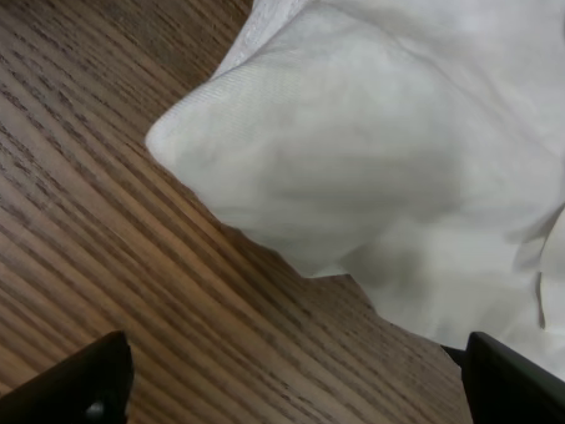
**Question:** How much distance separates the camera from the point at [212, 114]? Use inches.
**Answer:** Approx. 3.2 inches.

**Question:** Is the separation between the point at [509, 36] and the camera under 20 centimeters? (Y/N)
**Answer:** Y.

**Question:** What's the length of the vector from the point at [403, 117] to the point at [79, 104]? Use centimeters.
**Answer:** Approx. 8.6 centimeters.

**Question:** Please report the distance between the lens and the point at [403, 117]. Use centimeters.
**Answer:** Approx. 8.9 centimeters.

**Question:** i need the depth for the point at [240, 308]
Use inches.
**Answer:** Approx. 5.5 inches.

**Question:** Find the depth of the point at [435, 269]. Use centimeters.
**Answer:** Approx. 11.6 centimeters.

